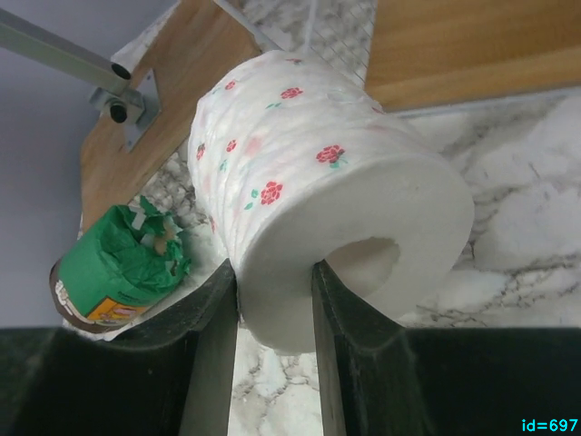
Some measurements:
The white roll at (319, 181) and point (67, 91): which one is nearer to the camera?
white roll at (319, 181)
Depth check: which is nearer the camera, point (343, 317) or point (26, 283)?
point (343, 317)
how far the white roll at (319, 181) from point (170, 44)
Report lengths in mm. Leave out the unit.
526
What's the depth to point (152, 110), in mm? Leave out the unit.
520
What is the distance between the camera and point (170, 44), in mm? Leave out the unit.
528
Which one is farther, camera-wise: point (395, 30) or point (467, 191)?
point (395, 30)
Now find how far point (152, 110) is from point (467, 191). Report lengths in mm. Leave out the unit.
496
